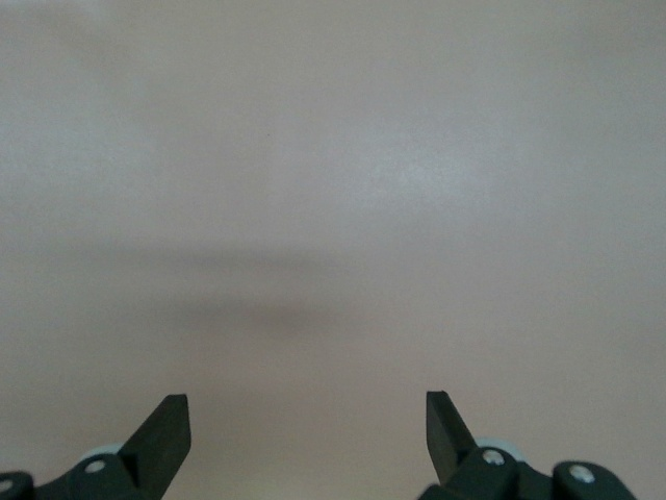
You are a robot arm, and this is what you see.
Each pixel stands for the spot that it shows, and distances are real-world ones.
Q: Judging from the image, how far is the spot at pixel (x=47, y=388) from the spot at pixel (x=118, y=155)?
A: 40.3 centimetres
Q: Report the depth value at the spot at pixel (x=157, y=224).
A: 63.2 centimetres
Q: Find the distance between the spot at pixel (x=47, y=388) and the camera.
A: 66.3 centimetres
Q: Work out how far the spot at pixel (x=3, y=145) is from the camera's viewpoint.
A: 62.8 centimetres
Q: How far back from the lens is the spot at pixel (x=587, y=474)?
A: 9.5 centimetres
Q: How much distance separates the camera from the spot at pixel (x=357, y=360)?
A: 64.7 centimetres
